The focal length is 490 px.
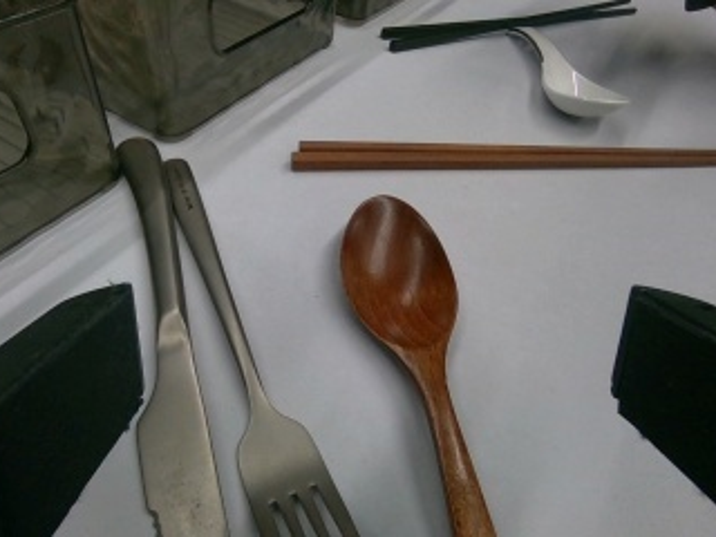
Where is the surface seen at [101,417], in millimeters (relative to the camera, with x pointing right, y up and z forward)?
(-40, -23, 74)

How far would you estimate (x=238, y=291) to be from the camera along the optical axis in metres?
0.18

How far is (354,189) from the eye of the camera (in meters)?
0.22

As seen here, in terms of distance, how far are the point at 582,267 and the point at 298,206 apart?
124 mm

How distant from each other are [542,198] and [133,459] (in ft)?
0.67

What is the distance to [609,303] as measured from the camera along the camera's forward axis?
19.9 centimetres

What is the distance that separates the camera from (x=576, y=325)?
0.19m

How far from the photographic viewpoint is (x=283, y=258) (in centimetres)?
19.2

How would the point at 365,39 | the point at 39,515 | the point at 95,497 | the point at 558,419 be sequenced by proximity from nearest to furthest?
the point at 39,515 → the point at 95,497 → the point at 558,419 → the point at 365,39

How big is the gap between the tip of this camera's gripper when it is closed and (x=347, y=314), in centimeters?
6.7

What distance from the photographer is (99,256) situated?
18.0cm

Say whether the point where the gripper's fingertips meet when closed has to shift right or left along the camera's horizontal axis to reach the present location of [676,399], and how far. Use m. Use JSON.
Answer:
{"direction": "right", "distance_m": 0.044}

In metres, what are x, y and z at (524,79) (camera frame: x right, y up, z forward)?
(0.107, 0.122, 0.316)

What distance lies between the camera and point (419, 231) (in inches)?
7.52

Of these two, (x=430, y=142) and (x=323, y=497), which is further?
(x=430, y=142)

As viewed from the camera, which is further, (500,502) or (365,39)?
(365,39)

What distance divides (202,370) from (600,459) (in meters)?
0.13

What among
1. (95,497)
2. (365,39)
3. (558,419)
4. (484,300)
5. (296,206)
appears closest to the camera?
(95,497)

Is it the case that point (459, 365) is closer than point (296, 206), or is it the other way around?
point (459, 365)

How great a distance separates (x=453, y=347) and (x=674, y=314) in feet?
0.34

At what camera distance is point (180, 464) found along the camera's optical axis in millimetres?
135

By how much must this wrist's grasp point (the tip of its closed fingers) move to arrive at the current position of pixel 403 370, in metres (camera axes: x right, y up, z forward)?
(0.011, -0.028, 0.054)

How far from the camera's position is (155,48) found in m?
0.20

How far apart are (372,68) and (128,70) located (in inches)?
5.82

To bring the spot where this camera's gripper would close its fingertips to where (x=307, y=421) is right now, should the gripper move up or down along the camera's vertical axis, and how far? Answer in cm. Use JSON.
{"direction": "down", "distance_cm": 4.1}

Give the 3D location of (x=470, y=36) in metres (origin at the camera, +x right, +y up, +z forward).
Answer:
(0.080, 0.164, 0.347)

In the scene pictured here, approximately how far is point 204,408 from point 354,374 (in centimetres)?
4.9
